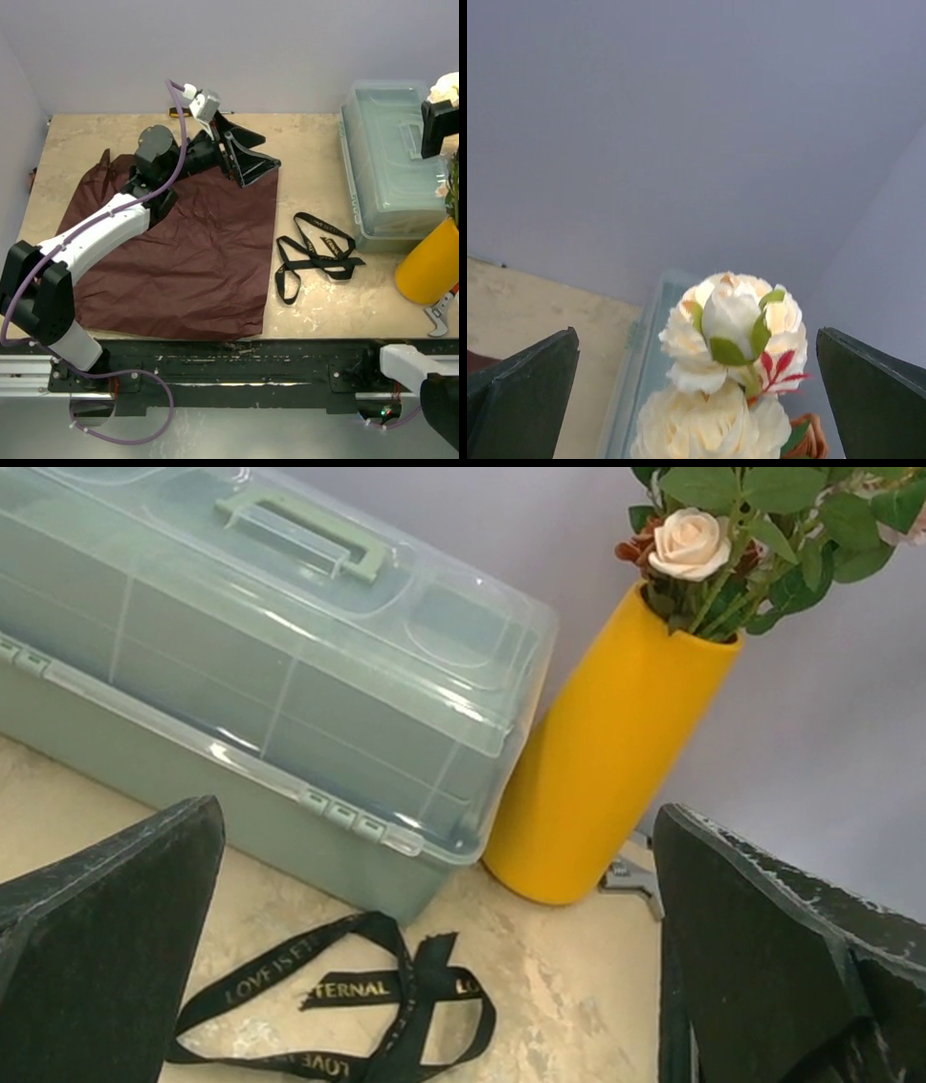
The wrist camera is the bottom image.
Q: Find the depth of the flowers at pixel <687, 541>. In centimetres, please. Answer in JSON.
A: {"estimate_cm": 41}
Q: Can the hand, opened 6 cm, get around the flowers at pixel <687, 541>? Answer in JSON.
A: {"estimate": true}
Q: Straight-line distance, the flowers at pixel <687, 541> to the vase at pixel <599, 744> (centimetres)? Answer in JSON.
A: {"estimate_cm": 18}
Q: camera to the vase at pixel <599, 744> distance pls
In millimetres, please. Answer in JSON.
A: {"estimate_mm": 539}
